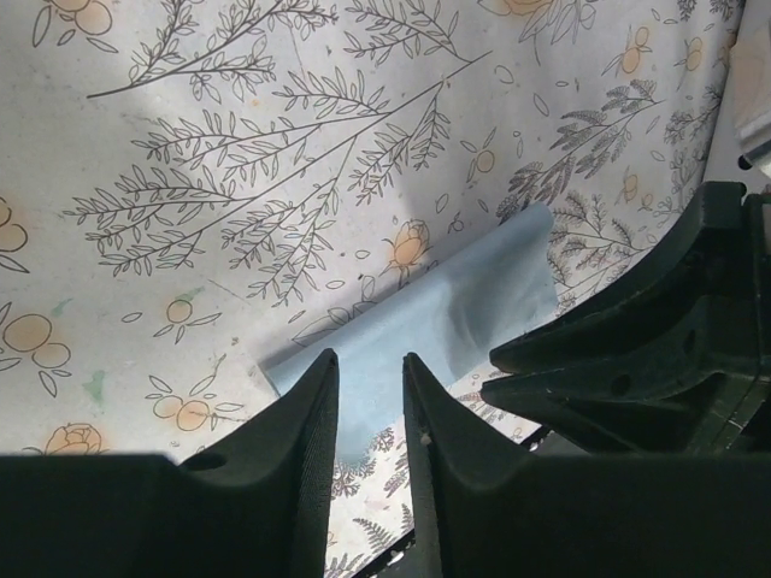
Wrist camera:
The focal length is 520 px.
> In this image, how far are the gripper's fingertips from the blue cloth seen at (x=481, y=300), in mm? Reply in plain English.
100 mm away.
